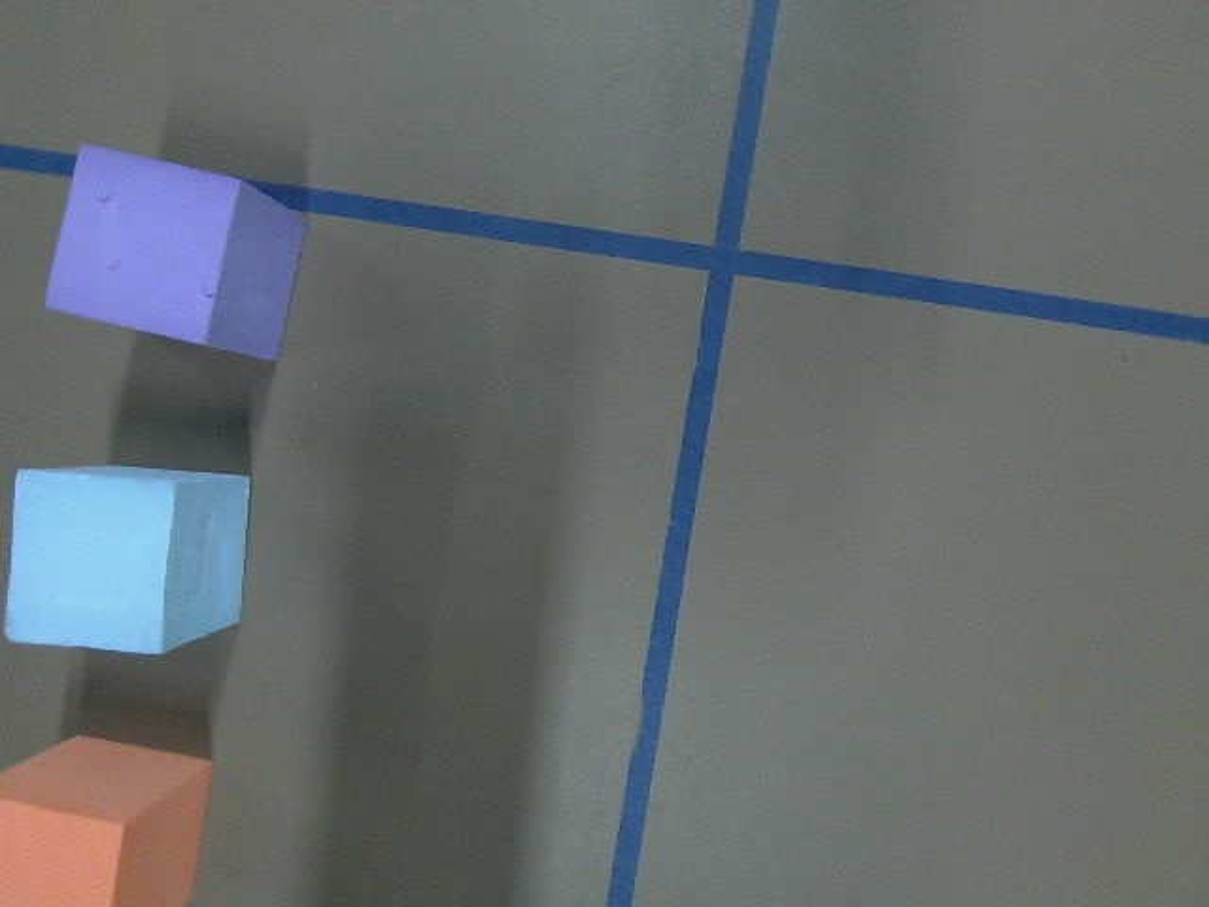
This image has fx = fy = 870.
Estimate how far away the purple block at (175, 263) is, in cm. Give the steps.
Real span ~ 5.9 cm
Edge pixels: (160, 333), (197, 171)
Apparent span = sqrt((197 - 160)**2 + (333 - 171)**2) = 166 px
Distance = focal length * real span / apparent span = 870 * 5.9 / 166 = 30.9 cm
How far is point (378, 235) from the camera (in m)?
0.363
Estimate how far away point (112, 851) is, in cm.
30.5
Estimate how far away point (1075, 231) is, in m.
0.349
